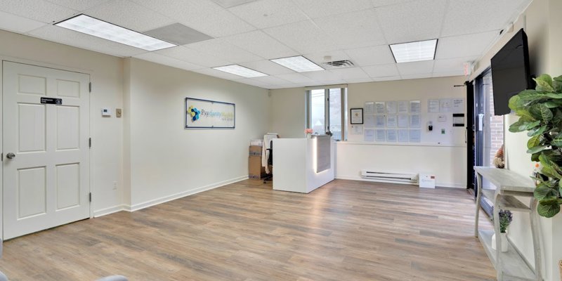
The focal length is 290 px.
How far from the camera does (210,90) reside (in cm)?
595

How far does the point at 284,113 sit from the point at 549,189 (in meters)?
6.47

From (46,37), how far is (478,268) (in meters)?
5.29

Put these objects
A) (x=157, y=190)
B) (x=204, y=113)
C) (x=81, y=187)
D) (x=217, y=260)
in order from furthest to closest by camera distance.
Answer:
1. (x=204, y=113)
2. (x=157, y=190)
3. (x=81, y=187)
4. (x=217, y=260)

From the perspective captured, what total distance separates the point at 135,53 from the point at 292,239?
3.40 metres

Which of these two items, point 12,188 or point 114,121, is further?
point 114,121

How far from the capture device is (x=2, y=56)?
3.21 meters

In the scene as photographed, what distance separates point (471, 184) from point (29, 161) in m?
7.28

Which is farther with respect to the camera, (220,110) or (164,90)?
(220,110)

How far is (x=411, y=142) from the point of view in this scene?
21.2 feet

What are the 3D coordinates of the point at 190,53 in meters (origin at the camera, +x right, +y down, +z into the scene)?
(-1.33, -1.28, 4.23)

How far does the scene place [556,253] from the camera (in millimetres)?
2039

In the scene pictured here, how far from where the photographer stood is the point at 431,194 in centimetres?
544

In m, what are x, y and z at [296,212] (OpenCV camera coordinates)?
(0.24, 1.09, 4.32)

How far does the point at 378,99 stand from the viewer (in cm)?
671

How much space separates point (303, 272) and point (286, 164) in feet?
11.0

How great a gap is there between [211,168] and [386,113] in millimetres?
4143

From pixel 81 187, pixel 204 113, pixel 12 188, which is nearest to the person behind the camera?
pixel 12 188

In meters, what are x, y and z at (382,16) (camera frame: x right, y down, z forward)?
(1.03, -1.25, 2.90)

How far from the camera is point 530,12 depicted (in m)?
2.53

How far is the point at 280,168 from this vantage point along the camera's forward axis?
19.4 feet

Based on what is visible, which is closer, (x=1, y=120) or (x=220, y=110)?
(x=1, y=120)

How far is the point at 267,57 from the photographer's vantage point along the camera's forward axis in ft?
14.6
